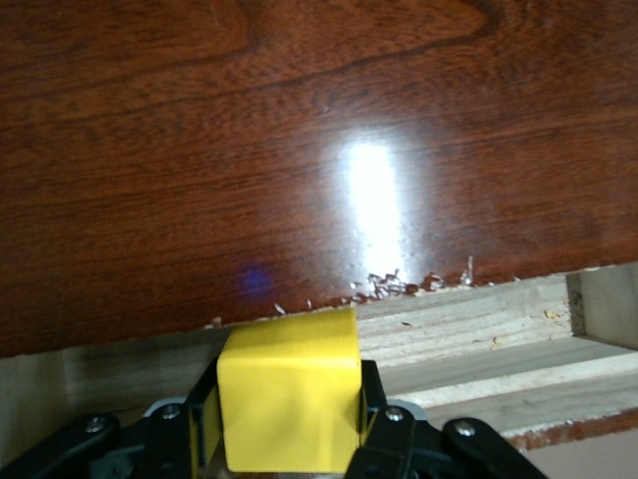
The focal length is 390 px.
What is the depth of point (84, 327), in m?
0.12
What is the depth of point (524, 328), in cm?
23.5
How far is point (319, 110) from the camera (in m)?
0.14
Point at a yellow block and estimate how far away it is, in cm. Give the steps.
Position in the image: (289, 371)
Edges: (221, 401), (359, 389)
Size in pixels = sqrt((359 - 221)^2 + (401 - 389)^2) = 139 px
Actual size ≈ 4.6 cm
Distance from the camera = focal length * actual size / size in pixels = 390 * 4.6 / 139 = 12.9 cm
